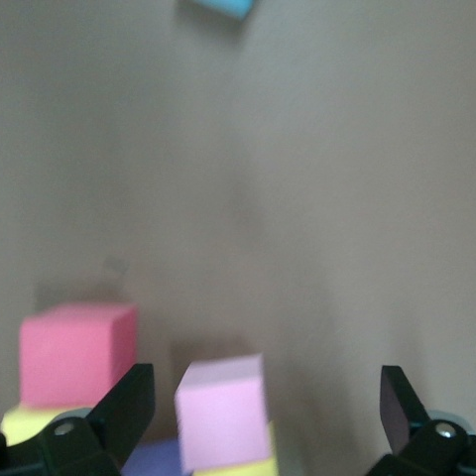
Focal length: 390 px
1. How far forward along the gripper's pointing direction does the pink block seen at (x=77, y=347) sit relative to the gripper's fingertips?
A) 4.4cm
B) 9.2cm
B)
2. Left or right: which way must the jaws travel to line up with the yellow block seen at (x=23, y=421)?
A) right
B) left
B)
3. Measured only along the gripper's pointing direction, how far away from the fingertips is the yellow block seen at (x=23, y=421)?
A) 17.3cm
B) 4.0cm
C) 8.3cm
C)
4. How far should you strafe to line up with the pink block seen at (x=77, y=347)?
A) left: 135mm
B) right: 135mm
A)
